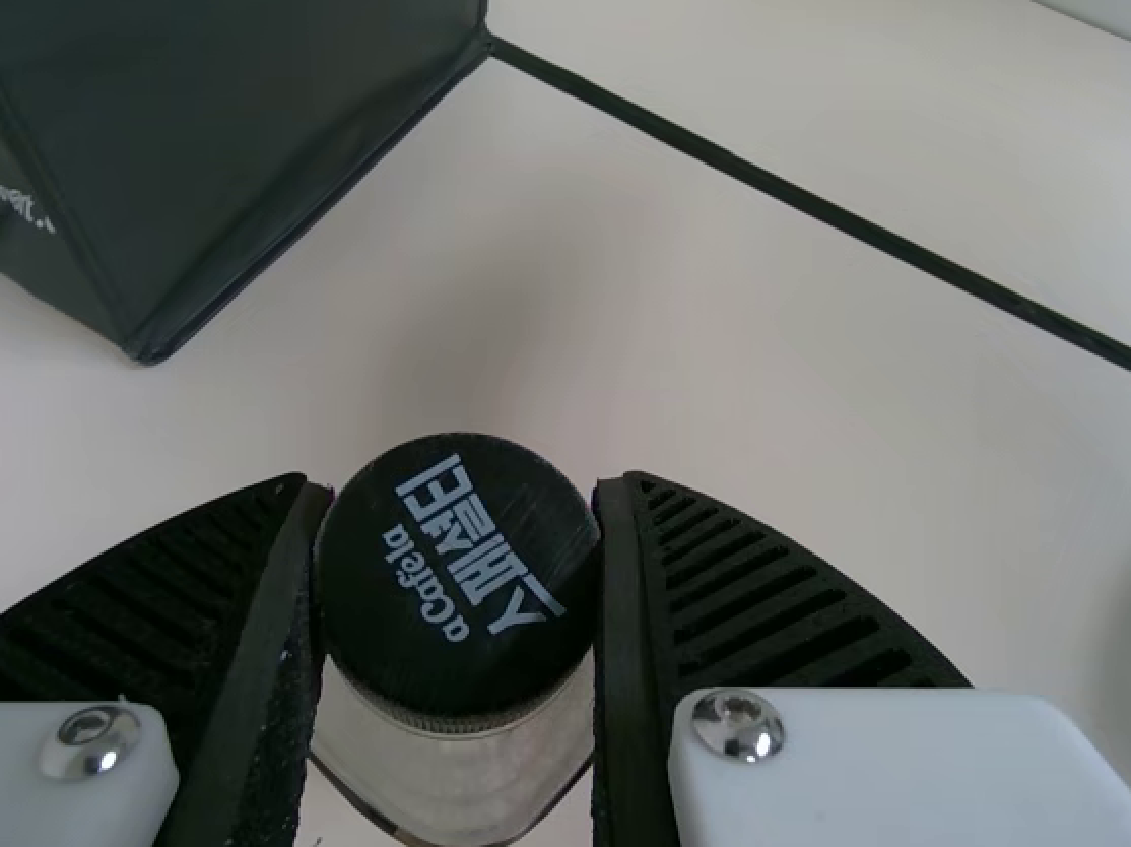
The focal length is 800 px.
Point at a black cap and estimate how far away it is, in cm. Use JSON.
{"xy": [459, 557], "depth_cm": 10.6}
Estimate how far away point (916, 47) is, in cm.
51.9
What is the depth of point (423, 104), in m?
0.436
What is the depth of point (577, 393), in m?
0.367
